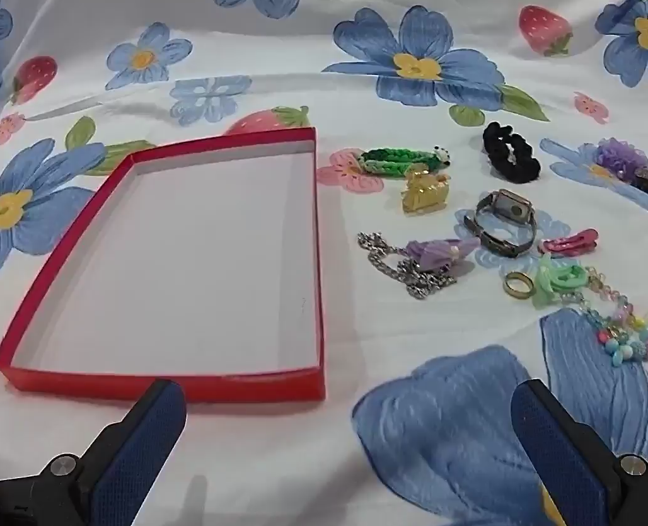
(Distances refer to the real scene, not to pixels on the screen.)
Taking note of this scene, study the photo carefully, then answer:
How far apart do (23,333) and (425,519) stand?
0.273 meters

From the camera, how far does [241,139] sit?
1.283 feet

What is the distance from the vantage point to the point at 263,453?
155 mm

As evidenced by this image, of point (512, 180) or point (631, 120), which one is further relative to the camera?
point (631, 120)

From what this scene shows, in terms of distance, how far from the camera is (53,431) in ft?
0.535

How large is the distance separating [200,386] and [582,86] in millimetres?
743

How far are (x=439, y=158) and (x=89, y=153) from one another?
41.1 centimetres

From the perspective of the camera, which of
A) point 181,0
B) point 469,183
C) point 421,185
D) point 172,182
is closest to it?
point 421,185

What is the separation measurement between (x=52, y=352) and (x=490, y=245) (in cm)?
33.3

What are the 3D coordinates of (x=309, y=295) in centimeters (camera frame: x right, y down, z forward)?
(-1.0, 2.1, 24.9)

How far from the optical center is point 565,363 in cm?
18.9

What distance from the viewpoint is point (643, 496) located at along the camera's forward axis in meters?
0.046

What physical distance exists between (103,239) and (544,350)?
34.9 cm

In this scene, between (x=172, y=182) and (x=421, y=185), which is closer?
(x=421, y=185)

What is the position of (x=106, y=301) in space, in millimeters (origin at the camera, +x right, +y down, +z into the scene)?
(-160, 27, 253)

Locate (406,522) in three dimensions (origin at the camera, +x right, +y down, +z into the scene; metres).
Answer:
(0.034, 0.114, 0.140)

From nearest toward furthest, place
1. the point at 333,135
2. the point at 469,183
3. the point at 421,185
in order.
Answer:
the point at 421,185, the point at 469,183, the point at 333,135

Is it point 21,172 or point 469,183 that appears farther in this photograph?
point 21,172

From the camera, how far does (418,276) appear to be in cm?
26.0

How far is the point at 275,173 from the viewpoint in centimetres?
37.1

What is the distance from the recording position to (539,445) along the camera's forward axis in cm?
8.4

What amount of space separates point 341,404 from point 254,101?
41.7 cm

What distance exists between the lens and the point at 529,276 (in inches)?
10.21
